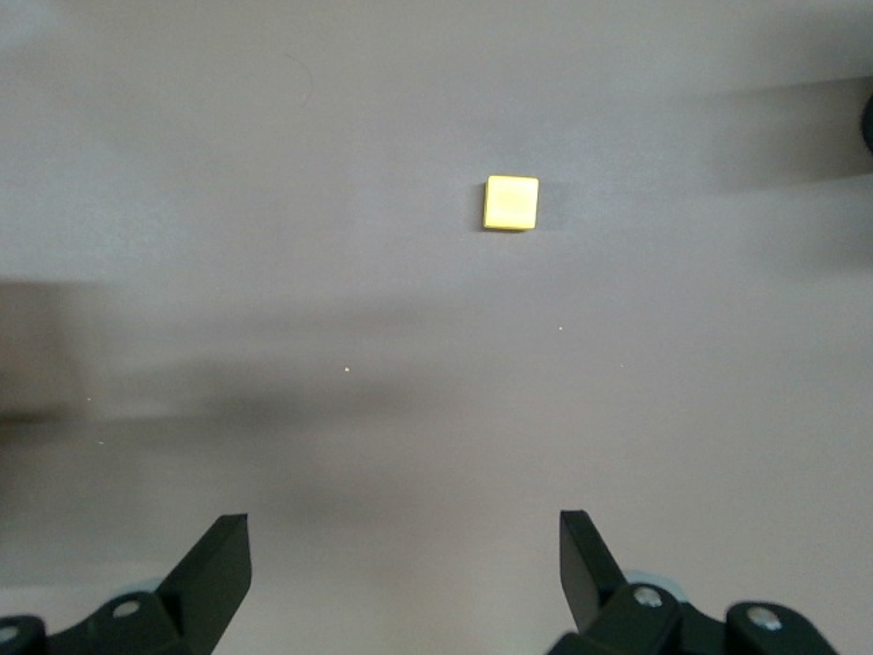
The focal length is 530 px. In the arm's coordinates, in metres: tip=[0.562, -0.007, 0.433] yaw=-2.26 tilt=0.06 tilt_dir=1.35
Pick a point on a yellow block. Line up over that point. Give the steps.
Yellow block: pixel (510, 197)
Going straight down, the gripper lands at: (448, 326)
Gap right in the picture ≈ 0.066 m
Gap up in the picture ≈ 0.137 m
Picture right, in the arm's axes = (cos(yaw), sin(yaw)) = (cos(-2.26), sin(-2.26)) = (-0.636, -0.772)
Picture up, in the arm's axes = (-sin(yaw), cos(yaw)) = (0.772, -0.636)
Move = gap right × picture right + gap up × picture up = 0.066 × (-0.636, -0.772) + 0.137 × (0.772, -0.636) = (0.064, -0.138) m
New position = tip + move = (0.562, -0.007) + (0.064, -0.138) = (0.626, -0.145) m
Distance to move = √(0.064² + (-0.138)²) = 0.152 m
Already lined up (within 0.02 m)? 0.152 ≥ 0.02, so no
